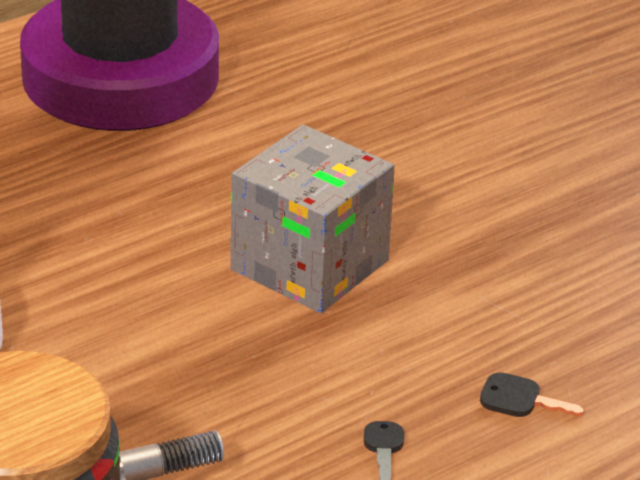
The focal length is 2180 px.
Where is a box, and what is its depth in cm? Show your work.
Position in the image: (311, 217)
Edge pixels: (277, 292), (342, 142)
Apparent size = √((342 − 277)² + (292 − 142)²) = 163 px
Real size ≈ 8.8 cm
Depth = focal length × real size ÷ apparent size = 2180 × 8.8 ÷ 163 = 117.7 cm
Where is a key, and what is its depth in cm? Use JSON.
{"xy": [384, 443], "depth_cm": 106.4}
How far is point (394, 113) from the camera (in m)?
1.315
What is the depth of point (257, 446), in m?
1.065
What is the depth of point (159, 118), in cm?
128.7
